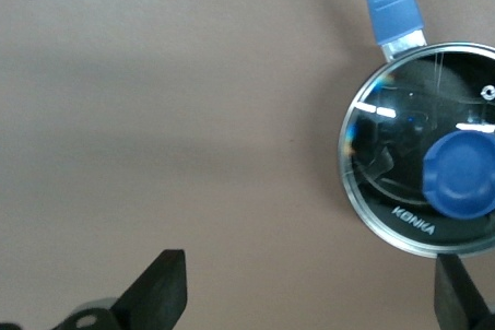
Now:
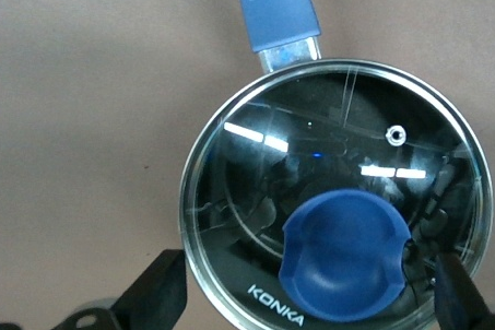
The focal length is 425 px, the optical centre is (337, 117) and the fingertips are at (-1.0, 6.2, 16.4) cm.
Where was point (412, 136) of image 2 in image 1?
out of view
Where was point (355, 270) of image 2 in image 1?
[473, 183]
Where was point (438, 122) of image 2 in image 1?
out of view
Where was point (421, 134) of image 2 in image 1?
out of view
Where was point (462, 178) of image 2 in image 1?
out of view
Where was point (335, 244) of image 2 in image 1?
[458, 167]
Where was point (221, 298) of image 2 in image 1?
[372, 221]
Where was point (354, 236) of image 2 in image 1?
[471, 161]
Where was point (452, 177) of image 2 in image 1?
out of view
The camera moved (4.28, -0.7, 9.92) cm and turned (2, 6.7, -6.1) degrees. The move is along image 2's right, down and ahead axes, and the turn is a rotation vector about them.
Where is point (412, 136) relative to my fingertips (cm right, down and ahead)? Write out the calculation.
Same point in image 1: out of view, so can't triangulate
Depth by eye: about 21.6 cm
Right of the camera = (x - centre x) * depth / focal length = (412 - 337) * 21.6 / 425 = 3.8 cm
Down from the camera = (y - centre y) * depth / focal length = (136 - 117) * 21.6 / 425 = 1.0 cm
From the fingertips = (right, down, depth) - fingertips = (3.8, 1.0, 21.6) - (-1.0, 6.2, 16.4) = (4.8, -5.2, 5.2) cm
Would the fingertips close on that exact spot? no
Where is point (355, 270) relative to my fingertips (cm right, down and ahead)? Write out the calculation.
Same point in image 1: (473, 183)
Lens distortion: small
Corrected for the turn = (473, 183) rotated by (-2, -6.7, 6.1) degrees = (412, 207)
Shift in y = 207 - 270 = -63 px
Pixels from centre = 207 - 117 = 90 px
Depth = (focal length * move down - pixels from centre * move ahead) / shift = (425 * (-0.7) - 90 * 9.92) / (-63) = (-297.5 - 892.8) / (-63) = -1190.3 / (-63) = 18.9 cm
Right of the camera = (x - centre x) * depth / focal length = (355 - 337) * 18.9 / 425 = 0.8 cm
Down from the camera = (y - centre y) * depth / focal length = (270 - 117) * 18.9 / 425 = 6.8 cm
From the fingertips = (right, down, depth) - fingertips = (0.8, 6.8, 18.9) - (-1.0, 6.2, 16.4) = (1.8, 0.6, 2.5) cm
Would the fingertips close on that exact spot? no
